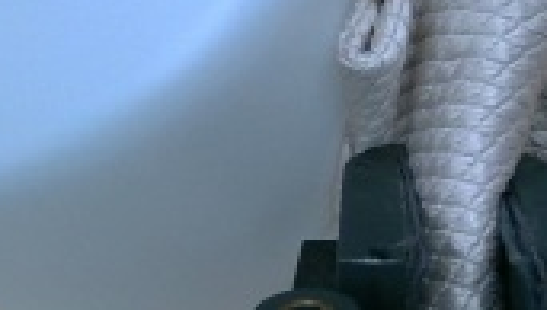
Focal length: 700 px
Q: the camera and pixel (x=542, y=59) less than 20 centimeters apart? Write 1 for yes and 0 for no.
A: 1
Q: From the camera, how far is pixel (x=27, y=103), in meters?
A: 0.074 meters
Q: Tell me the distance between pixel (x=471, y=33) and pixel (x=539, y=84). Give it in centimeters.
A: 1.2 centimeters
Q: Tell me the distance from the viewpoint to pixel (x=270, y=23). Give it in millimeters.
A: 79 millimeters
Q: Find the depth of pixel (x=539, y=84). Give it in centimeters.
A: 9.1 centimeters
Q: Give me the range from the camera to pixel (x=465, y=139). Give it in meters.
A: 0.088 meters
